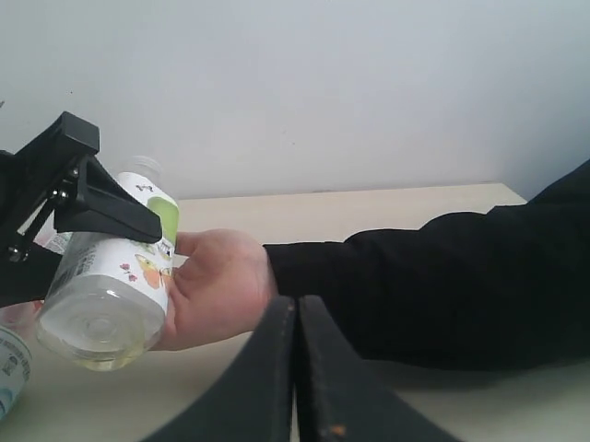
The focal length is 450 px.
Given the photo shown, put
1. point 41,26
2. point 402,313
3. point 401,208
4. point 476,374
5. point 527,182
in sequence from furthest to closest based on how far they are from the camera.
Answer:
1. point 527,182
2. point 401,208
3. point 41,26
4. point 476,374
5. point 402,313

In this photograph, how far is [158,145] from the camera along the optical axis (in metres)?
0.664

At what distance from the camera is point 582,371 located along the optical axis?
39.1cm

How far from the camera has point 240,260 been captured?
0.982 ft

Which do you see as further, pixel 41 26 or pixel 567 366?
pixel 41 26

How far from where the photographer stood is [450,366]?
0.334 meters

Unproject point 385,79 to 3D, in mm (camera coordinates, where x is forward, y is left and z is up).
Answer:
(645, -130, 175)

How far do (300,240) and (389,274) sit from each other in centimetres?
27.3

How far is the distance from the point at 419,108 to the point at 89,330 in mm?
561

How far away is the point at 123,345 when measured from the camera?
25.3 cm

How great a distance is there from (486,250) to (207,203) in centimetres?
45.5

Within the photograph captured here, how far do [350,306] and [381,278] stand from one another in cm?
2.9

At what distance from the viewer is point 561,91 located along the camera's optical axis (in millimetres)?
682

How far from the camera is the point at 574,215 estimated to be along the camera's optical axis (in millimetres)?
325

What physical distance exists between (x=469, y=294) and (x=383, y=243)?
6.7cm

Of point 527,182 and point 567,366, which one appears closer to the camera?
point 567,366

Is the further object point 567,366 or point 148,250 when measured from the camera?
point 567,366

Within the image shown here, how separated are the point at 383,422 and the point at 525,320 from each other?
0.289m

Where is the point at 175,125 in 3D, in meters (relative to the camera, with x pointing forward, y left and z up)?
(0.650, 0.168, 0.111)

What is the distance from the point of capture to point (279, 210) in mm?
665

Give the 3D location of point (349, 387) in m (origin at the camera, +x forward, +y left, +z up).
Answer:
(0.076, -0.009, -0.031)

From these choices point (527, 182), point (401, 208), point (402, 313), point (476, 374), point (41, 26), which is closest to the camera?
point (402, 313)

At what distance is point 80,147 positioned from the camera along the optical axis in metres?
0.251
